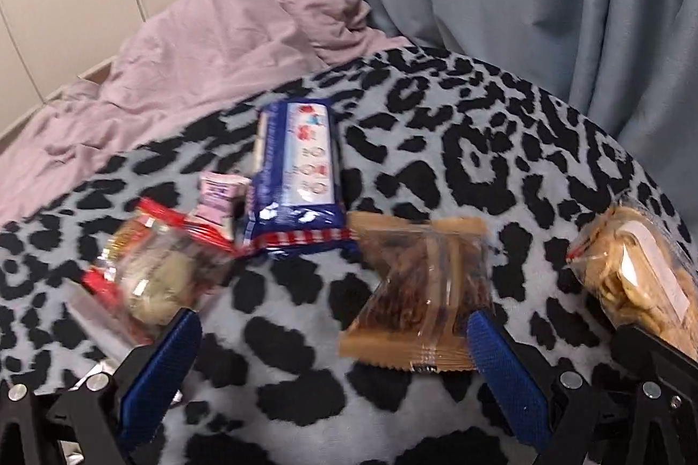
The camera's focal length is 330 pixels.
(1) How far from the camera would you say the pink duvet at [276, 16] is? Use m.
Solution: I'd say 0.598 m.
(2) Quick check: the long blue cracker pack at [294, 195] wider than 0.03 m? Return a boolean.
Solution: true
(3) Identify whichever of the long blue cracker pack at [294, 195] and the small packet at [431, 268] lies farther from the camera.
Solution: The long blue cracker pack lies farther out.
